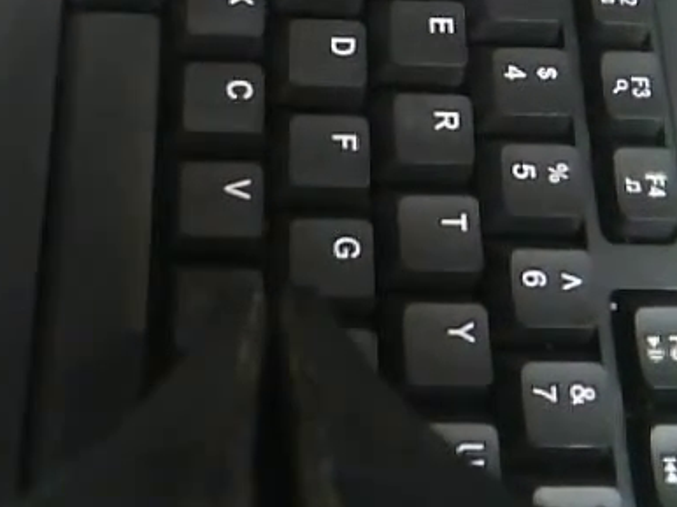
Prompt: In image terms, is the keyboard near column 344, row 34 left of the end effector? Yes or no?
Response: no

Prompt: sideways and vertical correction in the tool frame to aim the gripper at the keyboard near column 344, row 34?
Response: right 1.5 centimetres, up 3.8 centimetres

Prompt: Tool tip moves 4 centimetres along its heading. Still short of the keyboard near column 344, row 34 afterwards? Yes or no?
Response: yes

